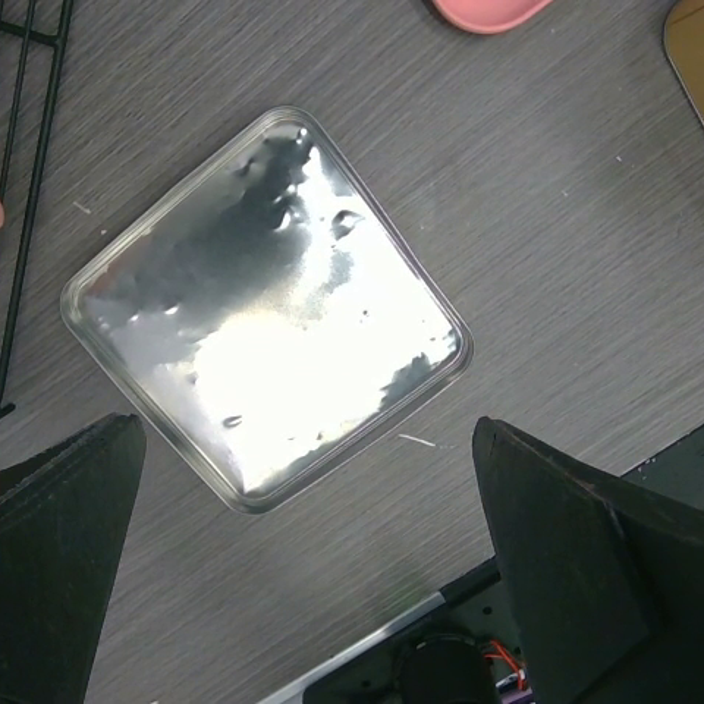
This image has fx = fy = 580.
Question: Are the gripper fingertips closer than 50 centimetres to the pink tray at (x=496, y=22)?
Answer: yes

